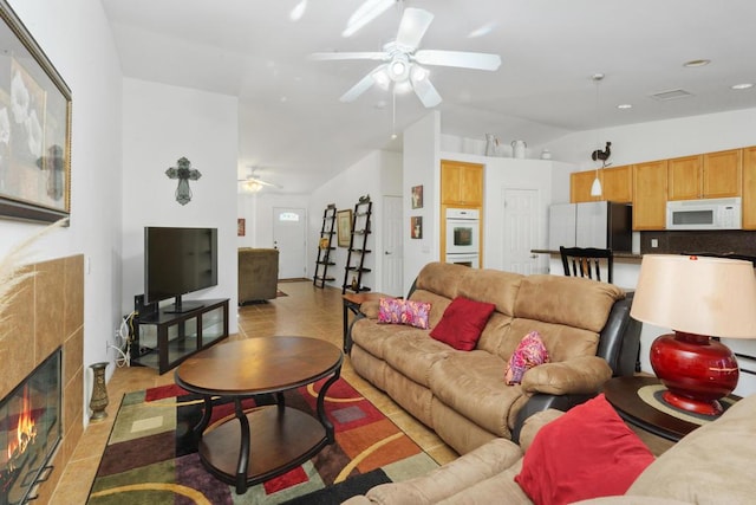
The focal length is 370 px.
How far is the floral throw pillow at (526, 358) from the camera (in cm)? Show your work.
Edge pixels: (504, 378), (545, 346)
Actual span ≈ 28.8 cm
Span in pixels = sqrt((545 - 504)^2 + (378 - 346)^2) = 52 px
Depth = focal length * actual span / span in pixels = 370 * 28.8 / 52 = 204.9 cm
